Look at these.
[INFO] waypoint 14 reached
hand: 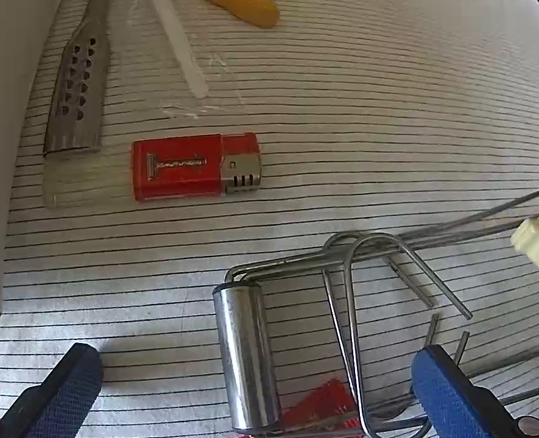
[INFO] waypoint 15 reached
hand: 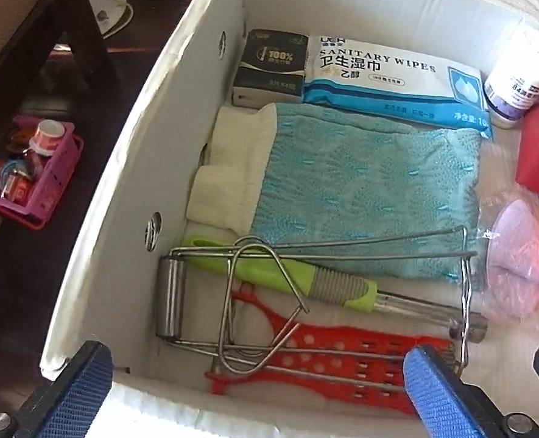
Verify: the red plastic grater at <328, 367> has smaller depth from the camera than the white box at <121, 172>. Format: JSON {"answer": false}
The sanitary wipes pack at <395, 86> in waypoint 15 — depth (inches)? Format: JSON {"answer_in": 11}
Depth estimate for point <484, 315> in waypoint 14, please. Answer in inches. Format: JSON {"answer_in": 5}
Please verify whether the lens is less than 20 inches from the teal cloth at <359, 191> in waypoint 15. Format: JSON {"answer": true}
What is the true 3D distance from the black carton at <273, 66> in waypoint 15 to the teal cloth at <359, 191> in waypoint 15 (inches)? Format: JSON {"answer_in": 5}
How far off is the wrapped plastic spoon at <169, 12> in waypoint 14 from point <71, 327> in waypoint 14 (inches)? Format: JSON {"answer_in": 6}
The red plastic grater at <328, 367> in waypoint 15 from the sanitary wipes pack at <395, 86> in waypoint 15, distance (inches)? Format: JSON {"answer_in": 8}
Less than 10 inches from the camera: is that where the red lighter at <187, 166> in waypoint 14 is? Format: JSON {"answer": true}
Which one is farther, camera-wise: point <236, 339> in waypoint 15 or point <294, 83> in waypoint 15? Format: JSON {"answer": "point <294, 83> in waypoint 15"}
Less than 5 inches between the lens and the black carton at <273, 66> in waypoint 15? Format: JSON {"answer": false}
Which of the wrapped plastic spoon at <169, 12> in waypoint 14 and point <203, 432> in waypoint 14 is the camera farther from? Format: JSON {"answer": "wrapped plastic spoon at <169, 12> in waypoint 14"}
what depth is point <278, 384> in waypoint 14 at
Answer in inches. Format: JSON {"answer_in": 5}
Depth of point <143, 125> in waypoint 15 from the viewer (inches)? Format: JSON {"answer_in": 6}
